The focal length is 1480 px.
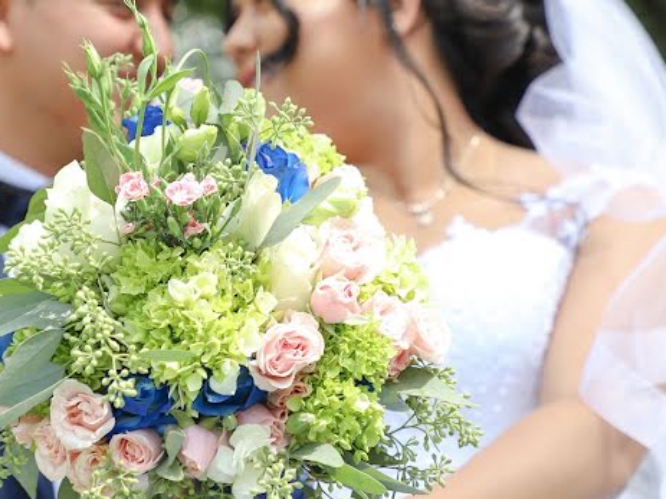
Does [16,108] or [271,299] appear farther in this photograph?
[16,108]

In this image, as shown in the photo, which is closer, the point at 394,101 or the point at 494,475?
the point at 494,475

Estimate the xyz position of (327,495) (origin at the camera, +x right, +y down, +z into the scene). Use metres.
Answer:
(-0.01, 0.37, 2.27)

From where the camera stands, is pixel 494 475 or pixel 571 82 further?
pixel 571 82

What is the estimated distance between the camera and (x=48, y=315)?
2.02 metres

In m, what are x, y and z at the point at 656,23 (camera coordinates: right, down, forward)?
(1.85, -1.29, 8.51)

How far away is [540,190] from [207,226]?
4.37 feet

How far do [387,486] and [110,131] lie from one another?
637 millimetres

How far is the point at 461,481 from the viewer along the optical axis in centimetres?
256

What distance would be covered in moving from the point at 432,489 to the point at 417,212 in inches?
34.5

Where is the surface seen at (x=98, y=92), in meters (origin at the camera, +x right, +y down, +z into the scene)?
(-0.33, -0.22, 2.06)

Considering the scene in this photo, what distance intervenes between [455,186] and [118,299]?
1362mm

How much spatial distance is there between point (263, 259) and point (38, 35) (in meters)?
1.18

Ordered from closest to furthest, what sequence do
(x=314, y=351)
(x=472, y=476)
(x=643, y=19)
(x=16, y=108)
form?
(x=314, y=351)
(x=472, y=476)
(x=16, y=108)
(x=643, y=19)

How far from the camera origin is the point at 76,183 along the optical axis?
2.10 meters

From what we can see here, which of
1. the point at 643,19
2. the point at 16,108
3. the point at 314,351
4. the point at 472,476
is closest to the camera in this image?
the point at 314,351

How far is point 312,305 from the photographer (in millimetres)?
2037

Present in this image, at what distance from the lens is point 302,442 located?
203 cm

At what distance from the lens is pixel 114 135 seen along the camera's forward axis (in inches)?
80.4

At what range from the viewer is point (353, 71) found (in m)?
3.03

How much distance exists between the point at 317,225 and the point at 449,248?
1018 millimetres

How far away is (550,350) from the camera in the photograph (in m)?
3.00

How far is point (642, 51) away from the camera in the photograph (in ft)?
11.1
